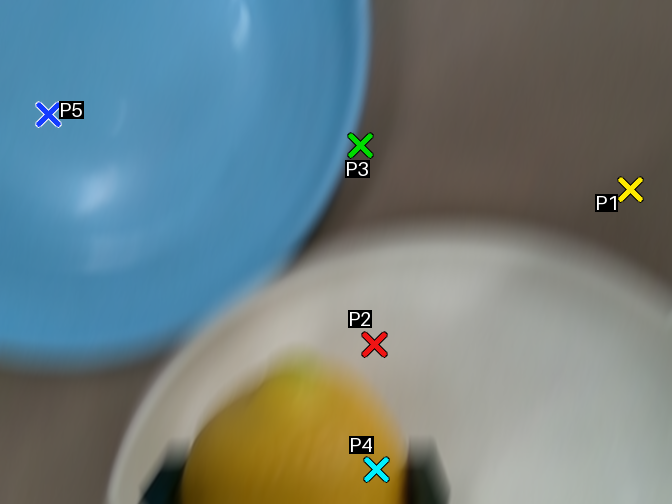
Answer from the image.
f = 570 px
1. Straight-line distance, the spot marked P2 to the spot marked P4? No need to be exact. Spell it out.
Seven centimetres.
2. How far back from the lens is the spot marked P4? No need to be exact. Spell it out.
Thirteen centimetres.
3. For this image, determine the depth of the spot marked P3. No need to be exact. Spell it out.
Nineteen centimetres.
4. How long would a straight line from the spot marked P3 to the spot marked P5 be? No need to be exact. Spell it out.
Ten centimetres.
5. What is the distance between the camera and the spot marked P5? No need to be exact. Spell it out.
Nineteen centimetres.
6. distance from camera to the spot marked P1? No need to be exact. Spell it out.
Nineteen centimetres.
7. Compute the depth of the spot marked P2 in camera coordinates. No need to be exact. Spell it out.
Nineteen centimetres.
